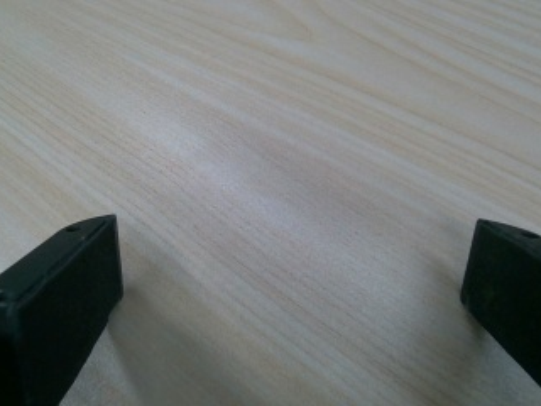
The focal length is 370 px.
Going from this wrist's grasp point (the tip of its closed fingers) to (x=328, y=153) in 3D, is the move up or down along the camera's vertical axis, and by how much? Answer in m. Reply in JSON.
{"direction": "up", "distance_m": 0.023}

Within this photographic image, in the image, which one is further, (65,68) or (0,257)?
(65,68)

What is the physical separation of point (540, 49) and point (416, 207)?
0.092 m

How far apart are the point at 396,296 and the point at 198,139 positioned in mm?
77

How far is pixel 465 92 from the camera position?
0.135 metres

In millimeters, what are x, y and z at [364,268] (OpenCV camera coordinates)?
(26, 18, 103)

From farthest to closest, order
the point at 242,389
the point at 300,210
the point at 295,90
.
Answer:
the point at 295,90 → the point at 300,210 → the point at 242,389

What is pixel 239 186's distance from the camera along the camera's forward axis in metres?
0.113

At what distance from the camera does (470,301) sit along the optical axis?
95mm

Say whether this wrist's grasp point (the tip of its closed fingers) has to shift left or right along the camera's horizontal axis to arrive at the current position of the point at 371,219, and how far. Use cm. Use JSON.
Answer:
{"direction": "right", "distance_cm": 2.6}

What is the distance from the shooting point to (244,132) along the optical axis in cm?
12.3

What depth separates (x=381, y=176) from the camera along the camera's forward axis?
117 mm

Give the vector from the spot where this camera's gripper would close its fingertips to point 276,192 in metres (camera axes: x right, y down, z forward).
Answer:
(-0.002, -0.010, 0.000)

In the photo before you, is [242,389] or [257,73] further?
[257,73]

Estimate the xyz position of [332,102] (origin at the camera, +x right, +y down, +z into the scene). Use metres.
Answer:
(0.022, -0.035, 0.130)

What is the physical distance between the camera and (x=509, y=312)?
0.245ft

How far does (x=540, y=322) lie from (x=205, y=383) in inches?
2.80

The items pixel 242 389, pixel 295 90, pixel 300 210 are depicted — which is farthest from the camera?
pixel 295 90

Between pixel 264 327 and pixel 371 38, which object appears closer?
pixel 264 327

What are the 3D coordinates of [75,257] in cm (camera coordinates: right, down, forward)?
(-3.3, 0.9, 6.1)

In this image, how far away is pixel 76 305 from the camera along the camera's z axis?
0.062 m

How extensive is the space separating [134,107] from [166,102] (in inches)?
0.44

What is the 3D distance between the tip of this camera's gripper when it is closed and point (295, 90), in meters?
0.051

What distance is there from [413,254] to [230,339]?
56mm

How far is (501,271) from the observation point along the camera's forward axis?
0.248ft

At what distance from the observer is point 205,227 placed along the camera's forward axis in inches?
4.20

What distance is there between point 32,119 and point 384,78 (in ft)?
0.412
